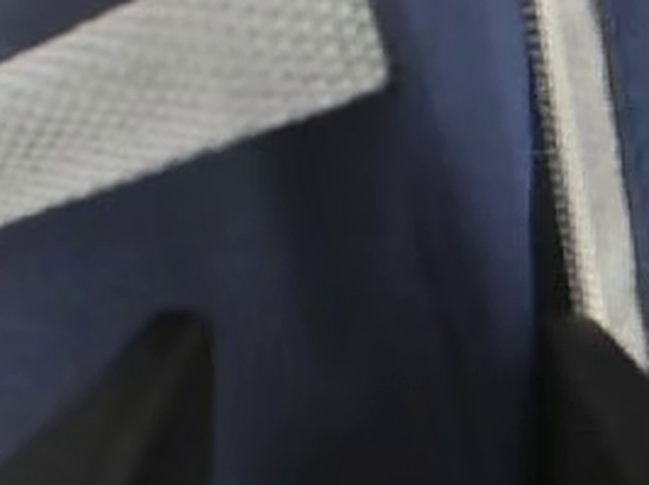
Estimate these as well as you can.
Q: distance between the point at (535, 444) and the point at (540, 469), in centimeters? 0.2 centimeters
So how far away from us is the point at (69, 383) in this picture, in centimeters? 15.0 centimeters
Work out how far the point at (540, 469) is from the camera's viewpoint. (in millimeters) 114 millimeters
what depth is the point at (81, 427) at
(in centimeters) 9.4 centimeters
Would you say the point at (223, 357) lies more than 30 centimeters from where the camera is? no
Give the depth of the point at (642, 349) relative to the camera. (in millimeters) 124 millimeters
